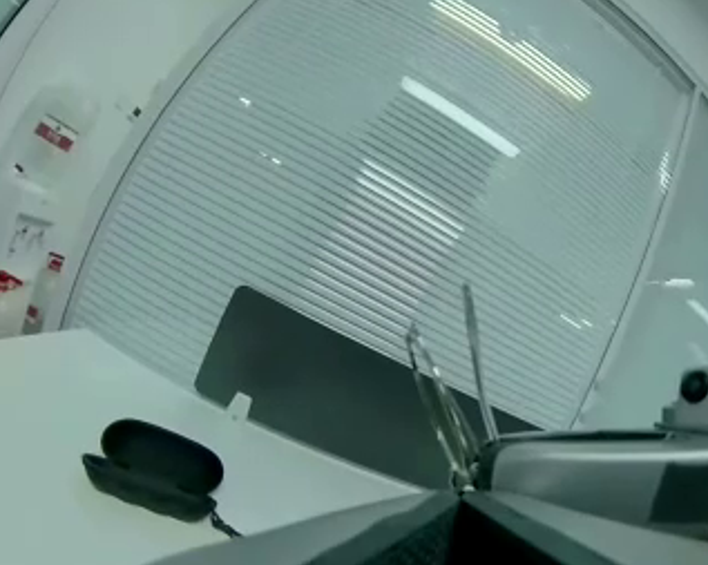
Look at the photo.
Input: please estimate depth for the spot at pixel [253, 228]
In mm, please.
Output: 701 millimetres.
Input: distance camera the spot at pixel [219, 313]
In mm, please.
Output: 690 millimetres.
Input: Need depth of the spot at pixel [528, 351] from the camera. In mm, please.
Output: 672 millimetres.
